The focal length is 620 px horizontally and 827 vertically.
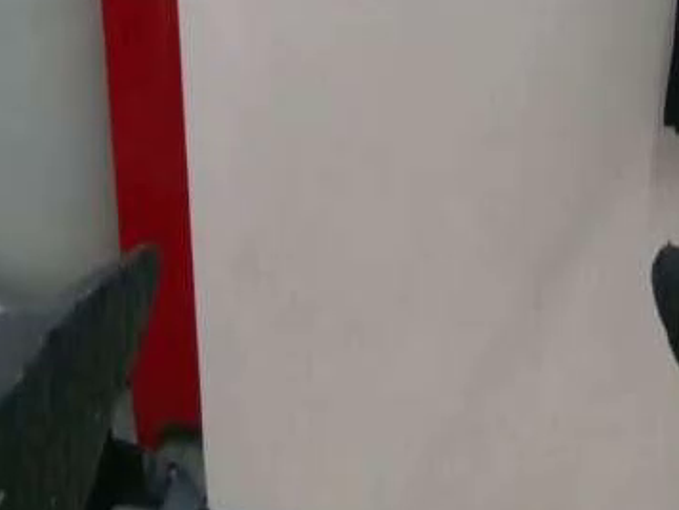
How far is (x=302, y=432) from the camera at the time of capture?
647 mm

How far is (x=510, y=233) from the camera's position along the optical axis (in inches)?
21.45

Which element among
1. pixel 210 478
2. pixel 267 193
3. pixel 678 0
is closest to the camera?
pixel 678 0

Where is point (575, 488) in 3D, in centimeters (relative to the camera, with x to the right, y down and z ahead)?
(23.0, 17.0, 59.1)

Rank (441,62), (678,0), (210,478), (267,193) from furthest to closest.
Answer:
(210,478) > (267,193) > (441,62) > (678,0)

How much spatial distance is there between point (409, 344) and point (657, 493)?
257 mm

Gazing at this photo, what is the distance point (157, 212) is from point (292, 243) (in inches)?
10.16

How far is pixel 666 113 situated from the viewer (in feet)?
1.55

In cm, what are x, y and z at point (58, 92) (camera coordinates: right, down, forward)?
(-36.6, -15.8, 81.6)

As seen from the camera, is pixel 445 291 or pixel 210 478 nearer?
pixel 445 291

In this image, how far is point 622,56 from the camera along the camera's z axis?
48.8 cm

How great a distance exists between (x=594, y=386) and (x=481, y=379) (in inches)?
4.02

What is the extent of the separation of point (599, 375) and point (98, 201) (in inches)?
26.34

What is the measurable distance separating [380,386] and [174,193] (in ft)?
1.06

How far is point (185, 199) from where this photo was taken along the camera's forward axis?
2.488 ft

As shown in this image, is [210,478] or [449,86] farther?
[210,478]

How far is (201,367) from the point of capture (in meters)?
0.66

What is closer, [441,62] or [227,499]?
[441,62]

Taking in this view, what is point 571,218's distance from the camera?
529 mm

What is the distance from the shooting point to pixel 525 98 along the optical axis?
51.4 cm

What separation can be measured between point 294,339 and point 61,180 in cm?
42.4

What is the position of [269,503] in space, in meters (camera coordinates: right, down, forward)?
(-0.076, 0.205, 0.681)

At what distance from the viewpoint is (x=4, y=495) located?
3.32 inches
